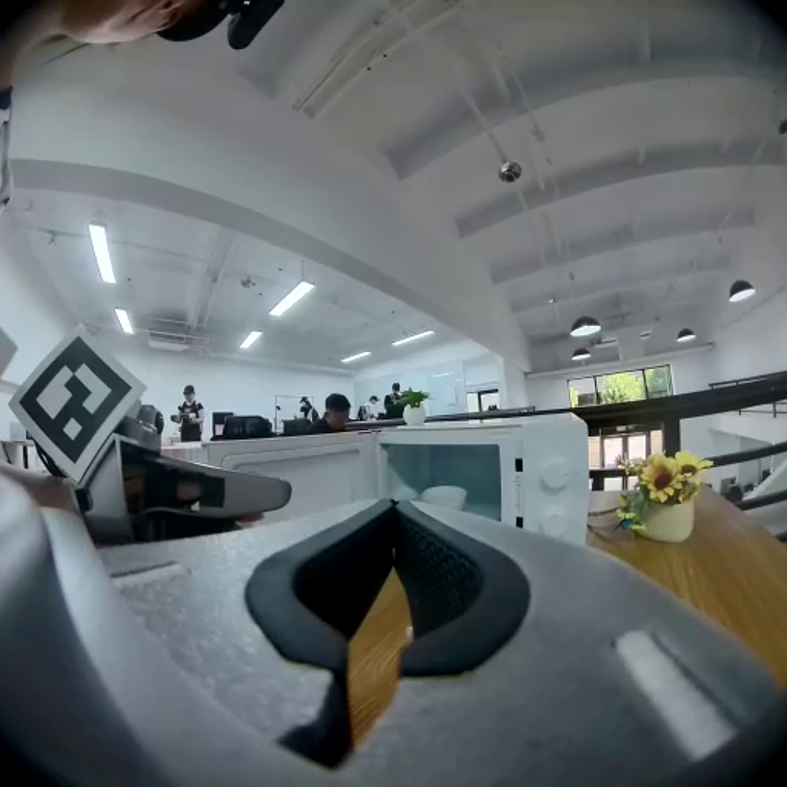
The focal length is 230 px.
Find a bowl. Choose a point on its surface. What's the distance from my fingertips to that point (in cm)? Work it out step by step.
Where the fingertips would meet: pixel (385, 498), depth ≈ 10.7 cm
Bowl: pixel (444, 498), depth ≈ 49.4 cm
Ahead = object depth - fingertip depth = 49.4 - 10.7 = 38.7 cm
Right of the fingertips ≈ 11.1 cm
Down from the fingertips ≈ 19.7 cm
Distance = sqrt(ahead^2 + right^2 + down^2) = sqrt(38.7^2 + 11.1^2 + 19.7^2) = 44.8 cm
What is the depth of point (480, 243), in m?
3.301
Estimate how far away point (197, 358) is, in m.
4.535
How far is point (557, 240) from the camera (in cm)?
302.2
